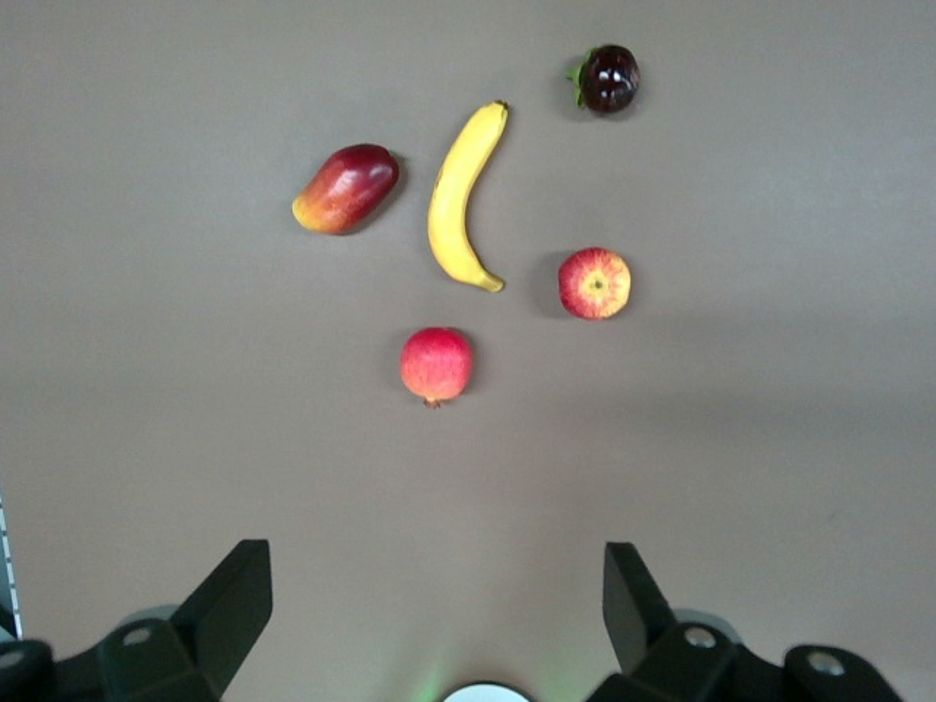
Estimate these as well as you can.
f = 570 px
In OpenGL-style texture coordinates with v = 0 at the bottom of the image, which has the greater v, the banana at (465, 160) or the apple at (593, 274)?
the banana
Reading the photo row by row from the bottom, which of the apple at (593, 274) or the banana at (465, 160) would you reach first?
the apple
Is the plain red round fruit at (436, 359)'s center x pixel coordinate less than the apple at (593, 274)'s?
yes
